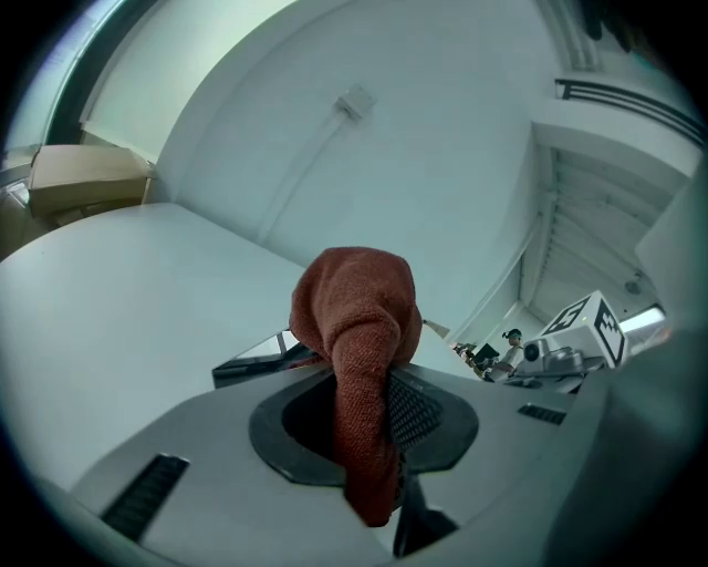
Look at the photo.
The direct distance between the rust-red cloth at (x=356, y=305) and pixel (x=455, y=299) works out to one hundred thirty-two centimetres.
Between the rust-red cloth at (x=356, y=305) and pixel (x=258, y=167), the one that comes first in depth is the rust-red cloth at (x=356, y=305).
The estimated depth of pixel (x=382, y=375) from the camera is eight centimetres.
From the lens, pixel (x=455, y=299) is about one hundred seventeen centimetres away.
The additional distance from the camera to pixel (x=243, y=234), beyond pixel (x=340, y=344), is thirty-three centimetres.
